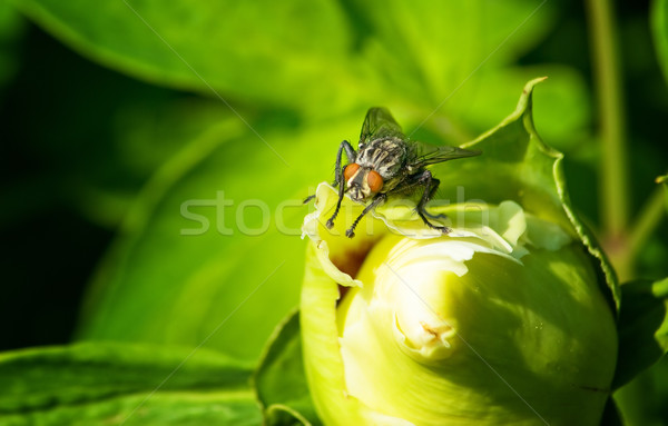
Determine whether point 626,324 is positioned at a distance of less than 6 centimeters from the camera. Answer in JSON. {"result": false}
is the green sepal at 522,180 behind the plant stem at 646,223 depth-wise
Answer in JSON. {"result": false}
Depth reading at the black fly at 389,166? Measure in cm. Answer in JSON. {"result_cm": 10.0}
